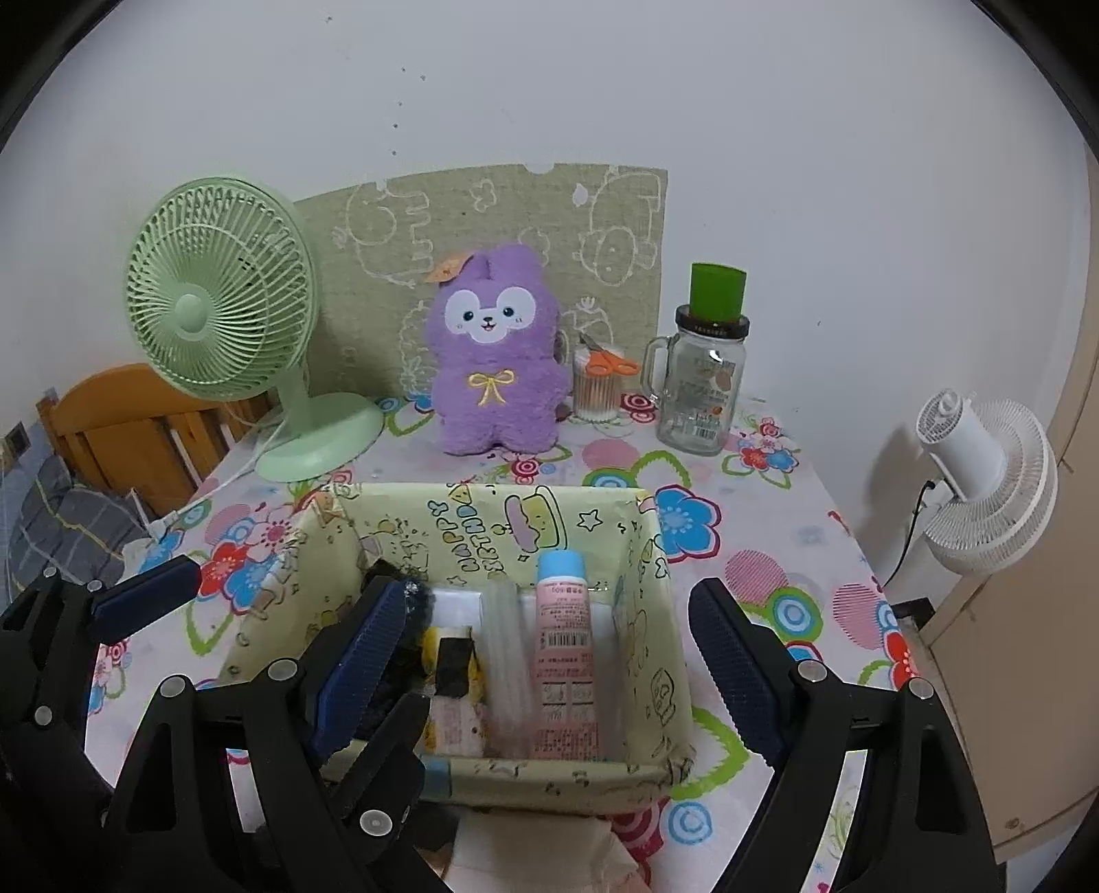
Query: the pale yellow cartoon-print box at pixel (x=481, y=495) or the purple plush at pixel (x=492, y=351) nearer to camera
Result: It's the pale yellow cartoon-print box.
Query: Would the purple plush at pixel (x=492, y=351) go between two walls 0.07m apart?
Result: No.
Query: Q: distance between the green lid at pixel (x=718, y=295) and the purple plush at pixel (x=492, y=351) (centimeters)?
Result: 21.6cm or so.
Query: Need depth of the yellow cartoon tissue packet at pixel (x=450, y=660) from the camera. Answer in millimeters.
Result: Roughly 191mm from the viewpoint.
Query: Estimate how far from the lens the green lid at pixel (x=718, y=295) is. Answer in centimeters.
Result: I'd estimate 33.2cm.
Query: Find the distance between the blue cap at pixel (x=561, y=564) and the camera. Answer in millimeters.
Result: 229mm, roughly.
